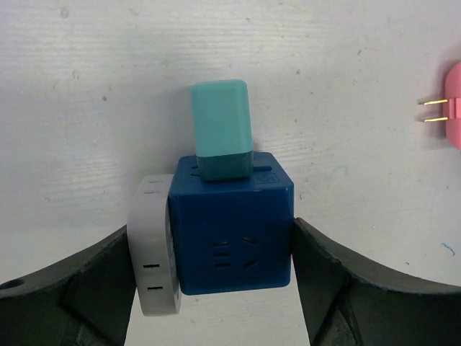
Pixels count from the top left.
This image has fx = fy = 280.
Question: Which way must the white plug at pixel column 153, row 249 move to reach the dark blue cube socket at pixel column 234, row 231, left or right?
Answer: right

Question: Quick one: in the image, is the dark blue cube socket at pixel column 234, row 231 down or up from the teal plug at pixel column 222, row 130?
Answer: down

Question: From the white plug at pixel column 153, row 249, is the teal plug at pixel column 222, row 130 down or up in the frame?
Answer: up

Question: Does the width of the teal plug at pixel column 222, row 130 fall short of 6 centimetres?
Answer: yes

